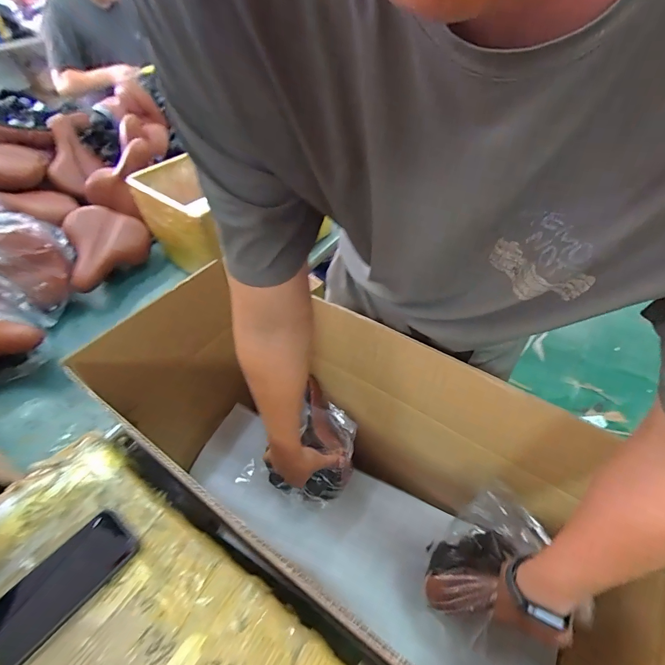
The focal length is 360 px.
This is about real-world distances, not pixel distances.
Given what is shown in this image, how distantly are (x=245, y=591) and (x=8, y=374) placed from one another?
0.714 m

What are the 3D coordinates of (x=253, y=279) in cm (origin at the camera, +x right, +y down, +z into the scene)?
(-7.4, -4.9, 35.0)

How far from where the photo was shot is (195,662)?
0.393 metres

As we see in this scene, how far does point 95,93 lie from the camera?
160.6cm

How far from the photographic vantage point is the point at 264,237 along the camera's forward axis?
0.325 meters

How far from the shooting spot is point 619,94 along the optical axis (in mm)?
169

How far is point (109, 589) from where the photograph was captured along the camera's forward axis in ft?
1.469

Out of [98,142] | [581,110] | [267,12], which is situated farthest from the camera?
[98,142]

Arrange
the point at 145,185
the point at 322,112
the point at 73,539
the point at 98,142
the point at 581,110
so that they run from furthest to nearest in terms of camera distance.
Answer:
the point at 98,142
the point at 145,185
the point at 73,539
the point at 322,112
the point at 581,110

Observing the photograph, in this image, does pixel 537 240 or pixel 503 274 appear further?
pixel 503 274

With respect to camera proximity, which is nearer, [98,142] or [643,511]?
[643,511]

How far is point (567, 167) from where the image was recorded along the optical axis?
0.678 ft

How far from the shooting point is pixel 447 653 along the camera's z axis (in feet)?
1.875

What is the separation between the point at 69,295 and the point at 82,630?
72.4 cm

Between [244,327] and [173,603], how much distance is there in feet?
1.134

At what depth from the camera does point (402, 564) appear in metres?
0.681

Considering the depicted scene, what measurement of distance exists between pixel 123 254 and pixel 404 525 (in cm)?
96.0

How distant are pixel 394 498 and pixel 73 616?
55.0cm

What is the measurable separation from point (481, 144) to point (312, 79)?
111mm

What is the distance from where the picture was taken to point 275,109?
24.7 centimetres

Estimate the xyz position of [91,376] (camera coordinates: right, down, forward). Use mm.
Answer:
(-360, 69, 558)

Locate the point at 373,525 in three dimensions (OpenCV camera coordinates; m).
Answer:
(0.088, 0.407, 0.726)

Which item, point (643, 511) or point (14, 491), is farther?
point (14, 491)
